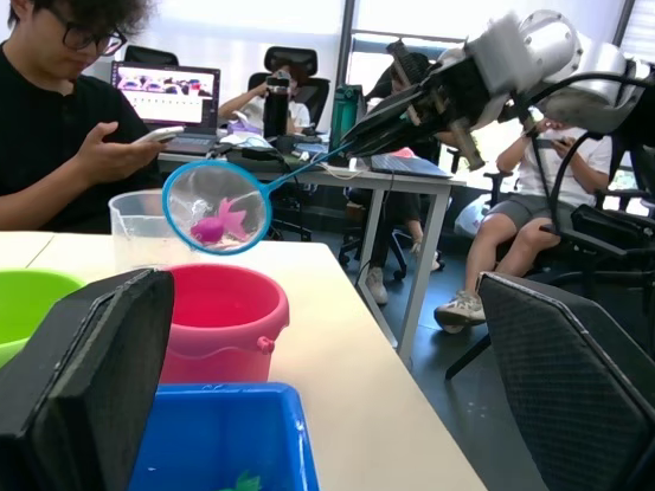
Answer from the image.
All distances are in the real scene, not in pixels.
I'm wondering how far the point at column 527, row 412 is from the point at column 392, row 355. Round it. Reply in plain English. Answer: It comes to 39 cm.
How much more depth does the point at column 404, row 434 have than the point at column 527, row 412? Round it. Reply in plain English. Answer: Approximately 28 cm.
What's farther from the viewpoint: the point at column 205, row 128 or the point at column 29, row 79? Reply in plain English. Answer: That would be the point at column 205, row 128.
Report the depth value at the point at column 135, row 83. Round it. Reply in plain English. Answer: 134 cm from the camera.
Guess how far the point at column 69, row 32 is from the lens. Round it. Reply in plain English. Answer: 81 cm.
